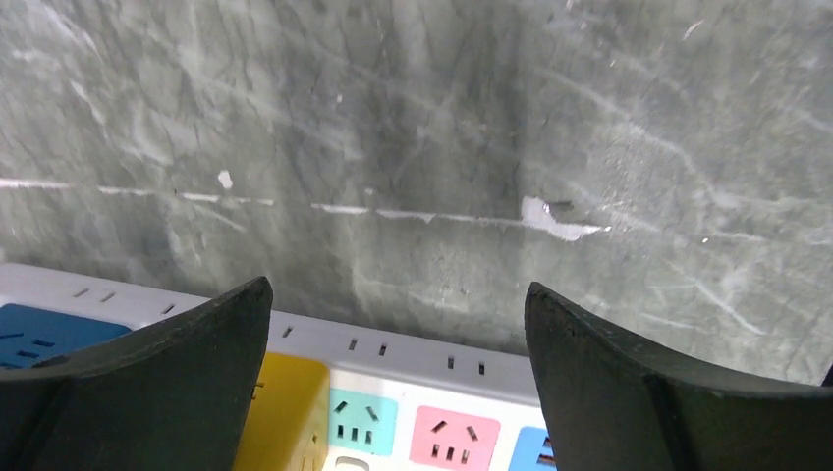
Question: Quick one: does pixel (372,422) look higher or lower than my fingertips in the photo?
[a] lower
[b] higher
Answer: [a]

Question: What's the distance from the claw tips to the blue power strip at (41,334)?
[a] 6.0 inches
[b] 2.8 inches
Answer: [a]

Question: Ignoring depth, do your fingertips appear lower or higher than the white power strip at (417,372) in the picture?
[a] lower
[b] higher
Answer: [b]

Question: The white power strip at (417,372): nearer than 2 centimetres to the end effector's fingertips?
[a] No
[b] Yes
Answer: [a]

